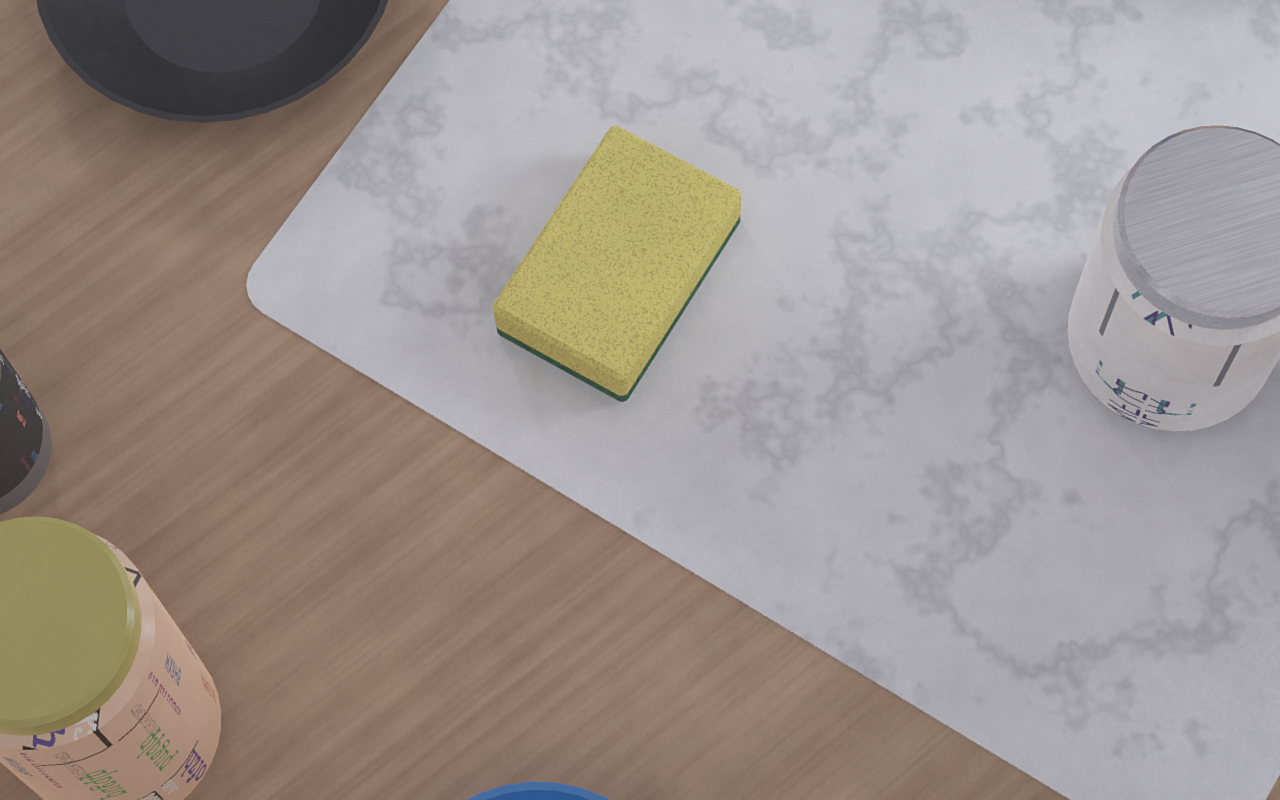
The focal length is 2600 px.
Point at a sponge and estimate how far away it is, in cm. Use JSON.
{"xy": [618, 263], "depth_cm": 100.4}
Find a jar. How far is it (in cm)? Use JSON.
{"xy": [1184, 282], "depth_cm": 90.1}
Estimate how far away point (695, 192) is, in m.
1.014
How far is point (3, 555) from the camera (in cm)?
83.7
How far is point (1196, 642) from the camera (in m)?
0.974
